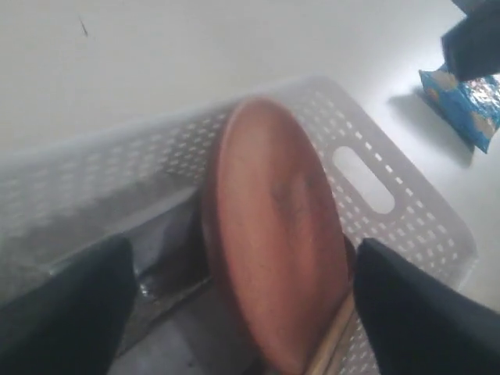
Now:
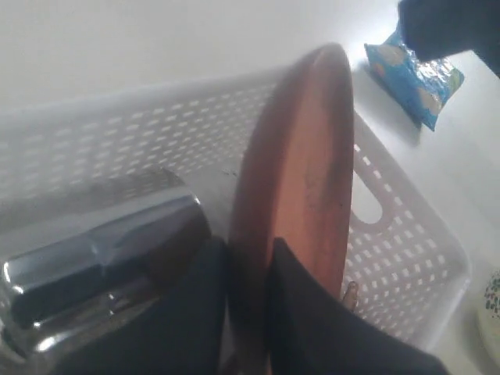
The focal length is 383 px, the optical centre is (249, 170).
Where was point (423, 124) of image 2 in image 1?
[475, 147]
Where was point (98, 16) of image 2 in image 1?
[186, 49]
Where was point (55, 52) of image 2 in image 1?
[155, 79]
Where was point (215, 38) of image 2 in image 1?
[280, 66]
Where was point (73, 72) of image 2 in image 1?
[168, 95]
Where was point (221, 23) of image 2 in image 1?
[286, 52]
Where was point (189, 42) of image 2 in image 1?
[258, 70]
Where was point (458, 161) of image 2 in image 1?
out of view
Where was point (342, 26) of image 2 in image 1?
[397, 53]
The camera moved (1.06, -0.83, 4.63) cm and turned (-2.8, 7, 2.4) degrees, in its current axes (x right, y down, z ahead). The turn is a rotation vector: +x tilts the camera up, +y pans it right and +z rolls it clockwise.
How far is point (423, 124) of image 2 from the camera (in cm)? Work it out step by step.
Match in image 1: (475, 147)
Lens distortion: small
Corrected for the turn = (475, 147) rotated by (2.8, -7, -2.4) degrees = (415, 122)
Shift in x = 415 - 423 = -8 px, too small to triangulate
Depth ≈ 48.5 cm
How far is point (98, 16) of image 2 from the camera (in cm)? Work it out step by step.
Match in image 1: (186, 49)
Lens distortion: small
Corrected for the turn = (186, 49) rotated by (2.8, -7, -2.4) degrees = (129, 28)
Shift in x = 129 - 98 = 31 px
Pixels from centre = 129 - 249 = -120 px
Depth = (focal length * move right - pixels from centre * move ahead) / shift = (383 * 1.06 - (-120) * 4.63) / 31 = (405.98 - (-555.6)) / 31 = 961.58 / 31 = 31.0 cm
